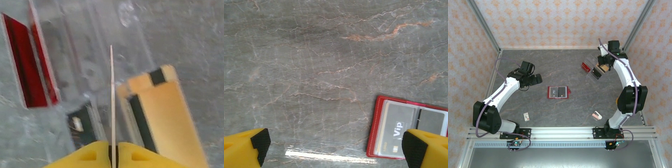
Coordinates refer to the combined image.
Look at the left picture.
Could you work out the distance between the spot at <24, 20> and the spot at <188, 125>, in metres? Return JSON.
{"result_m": 0.201}

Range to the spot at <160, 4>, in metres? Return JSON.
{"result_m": 0.306}

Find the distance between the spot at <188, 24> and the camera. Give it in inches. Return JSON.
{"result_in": 12.0}

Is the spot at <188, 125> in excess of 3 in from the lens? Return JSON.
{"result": true}

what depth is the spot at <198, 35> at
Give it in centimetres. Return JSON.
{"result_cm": 30.5}

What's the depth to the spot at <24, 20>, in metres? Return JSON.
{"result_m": 0.293}

